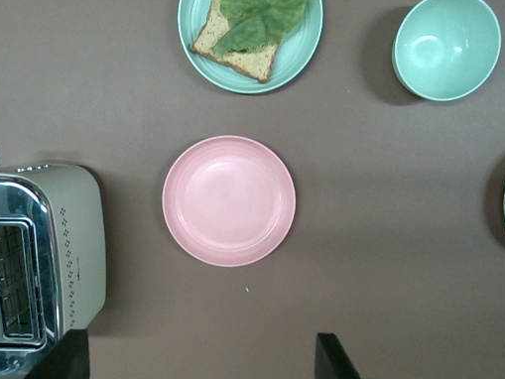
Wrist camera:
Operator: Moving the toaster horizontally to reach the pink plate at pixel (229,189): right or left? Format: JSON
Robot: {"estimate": "right"}
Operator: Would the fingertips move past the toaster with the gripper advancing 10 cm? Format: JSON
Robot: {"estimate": false}
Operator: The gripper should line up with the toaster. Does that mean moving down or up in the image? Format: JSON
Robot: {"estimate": "up"}
